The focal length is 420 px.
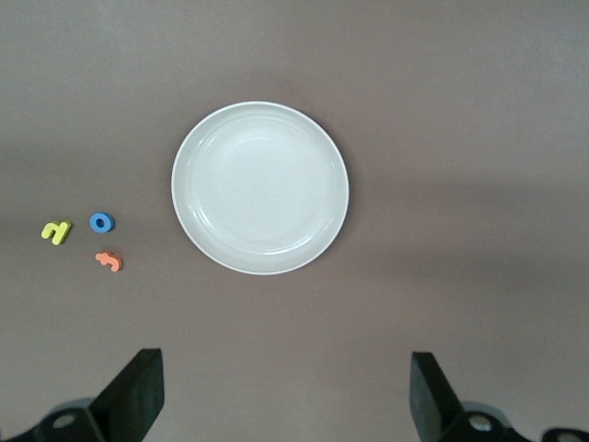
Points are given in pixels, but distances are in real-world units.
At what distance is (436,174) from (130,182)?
358 millimetres

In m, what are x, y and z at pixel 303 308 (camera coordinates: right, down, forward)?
(0.012, 0.110, 0.537)

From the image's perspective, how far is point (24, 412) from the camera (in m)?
0.62

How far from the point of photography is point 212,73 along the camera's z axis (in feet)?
1.51

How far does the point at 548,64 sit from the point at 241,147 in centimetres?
34.5

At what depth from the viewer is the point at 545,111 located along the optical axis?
0.44 metres

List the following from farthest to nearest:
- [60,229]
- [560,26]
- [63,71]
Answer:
[60,229] → [63,71] → [560,26]

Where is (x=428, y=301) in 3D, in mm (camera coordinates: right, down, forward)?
(167, 100, 519)

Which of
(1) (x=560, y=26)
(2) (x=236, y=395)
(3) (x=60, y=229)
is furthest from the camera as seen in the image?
(2) (x=236, y=395)

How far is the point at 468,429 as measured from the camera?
0.10m

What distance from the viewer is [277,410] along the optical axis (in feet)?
1.93

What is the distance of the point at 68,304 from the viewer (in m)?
0.56

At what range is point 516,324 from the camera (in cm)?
51.9

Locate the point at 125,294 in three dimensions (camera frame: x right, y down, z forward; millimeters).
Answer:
(-215, 94, 553)

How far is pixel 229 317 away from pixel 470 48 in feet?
1.40

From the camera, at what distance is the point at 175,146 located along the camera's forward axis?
489 millimetres

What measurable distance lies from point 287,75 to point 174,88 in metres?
0.13

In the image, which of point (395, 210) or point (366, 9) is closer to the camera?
point (366, 9)

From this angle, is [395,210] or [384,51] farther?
[395,210]

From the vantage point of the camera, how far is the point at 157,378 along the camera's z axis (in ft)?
0.49

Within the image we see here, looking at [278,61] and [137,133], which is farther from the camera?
[137,133]

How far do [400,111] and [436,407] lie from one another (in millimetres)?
390

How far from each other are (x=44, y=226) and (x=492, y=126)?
0.55m
